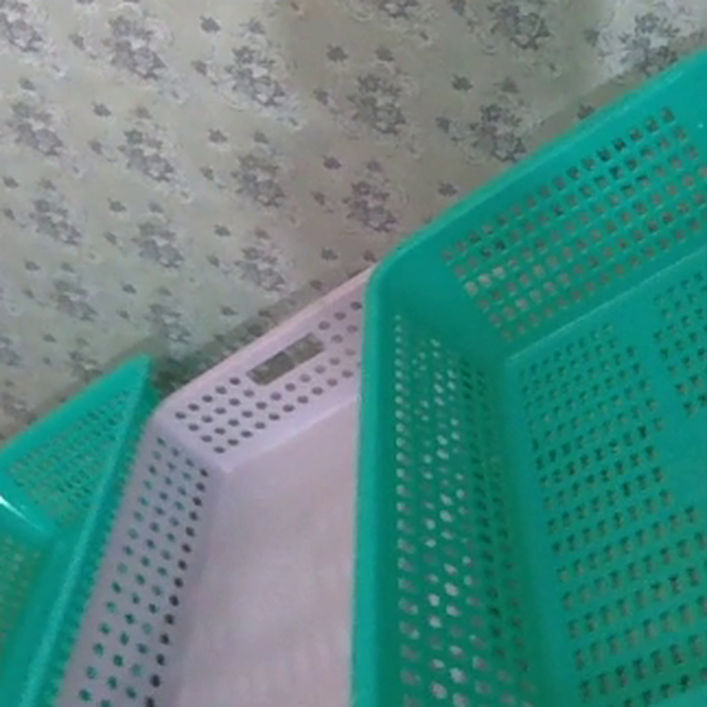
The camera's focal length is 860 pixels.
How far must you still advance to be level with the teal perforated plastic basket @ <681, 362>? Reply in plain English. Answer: 0.334 m along the approach axis.
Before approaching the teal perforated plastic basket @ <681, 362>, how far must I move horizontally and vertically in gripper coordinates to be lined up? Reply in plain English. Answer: Move the gripper 0.156 m right and 0.177 m down.
